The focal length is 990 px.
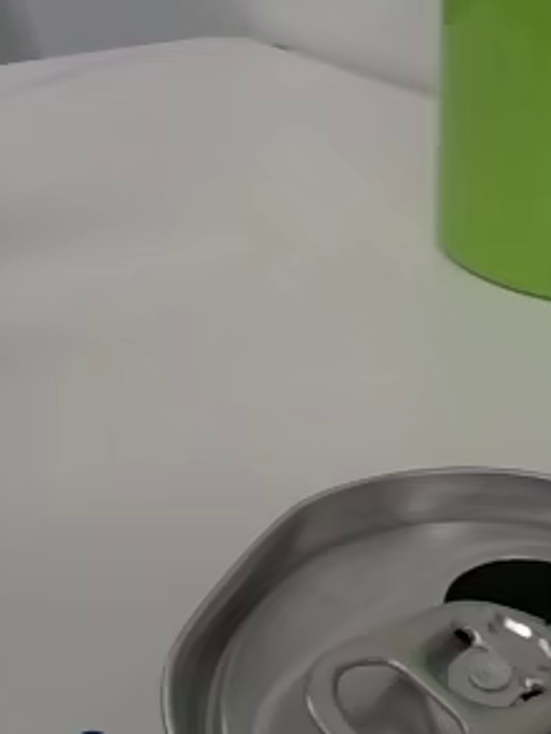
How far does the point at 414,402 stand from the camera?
0.316 metres

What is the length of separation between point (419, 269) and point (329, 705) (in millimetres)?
345

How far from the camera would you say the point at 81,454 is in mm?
299

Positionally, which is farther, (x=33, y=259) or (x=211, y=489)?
(x=33, y=259)

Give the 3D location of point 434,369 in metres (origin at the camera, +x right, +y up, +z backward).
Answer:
(0.054, -0.001, -0.334)

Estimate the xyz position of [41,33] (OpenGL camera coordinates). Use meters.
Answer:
(-0.289, 0.411, -1.300)

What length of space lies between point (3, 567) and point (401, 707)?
19.5cm

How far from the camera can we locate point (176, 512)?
0.270 m

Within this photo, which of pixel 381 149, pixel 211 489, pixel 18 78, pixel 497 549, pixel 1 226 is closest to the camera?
pixel 497 549

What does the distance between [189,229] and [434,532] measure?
0.381 meters

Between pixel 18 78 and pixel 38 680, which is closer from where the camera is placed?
pixel 38 680

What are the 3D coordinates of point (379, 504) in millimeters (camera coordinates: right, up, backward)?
(10, -14, -98)

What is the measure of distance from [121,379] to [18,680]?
0.455ft

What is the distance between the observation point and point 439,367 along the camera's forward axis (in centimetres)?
33.6

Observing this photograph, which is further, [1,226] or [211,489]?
[1,226]

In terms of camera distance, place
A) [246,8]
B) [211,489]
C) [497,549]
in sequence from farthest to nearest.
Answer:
[246,8] > [211,489] > [497,549]

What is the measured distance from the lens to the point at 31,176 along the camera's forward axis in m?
0.543

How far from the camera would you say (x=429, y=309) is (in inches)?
14.78

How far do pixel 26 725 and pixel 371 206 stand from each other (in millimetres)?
331

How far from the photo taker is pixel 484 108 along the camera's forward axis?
0.370 metres

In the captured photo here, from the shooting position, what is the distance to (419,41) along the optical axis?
0.669 meters

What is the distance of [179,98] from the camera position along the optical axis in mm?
683

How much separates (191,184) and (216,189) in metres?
0.017
